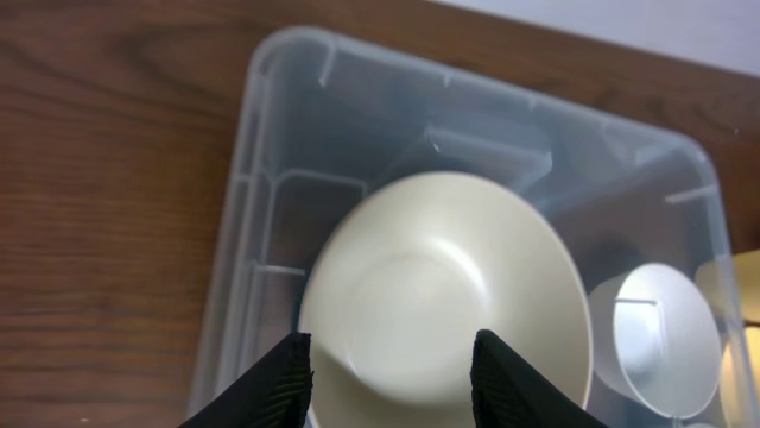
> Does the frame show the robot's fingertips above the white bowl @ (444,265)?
No.
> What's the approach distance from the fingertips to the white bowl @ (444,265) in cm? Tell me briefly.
Roughly 15.0 centimetres ahead of the tips.
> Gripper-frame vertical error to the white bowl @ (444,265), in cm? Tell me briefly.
Move 7.4 centimetres down.
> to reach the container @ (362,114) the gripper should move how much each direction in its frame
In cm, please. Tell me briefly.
Should be 1.2 centimetres left, 2.5 centimetres up and 15.9 centimetres forward.
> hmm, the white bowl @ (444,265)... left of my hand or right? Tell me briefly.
Right, judging by the image.
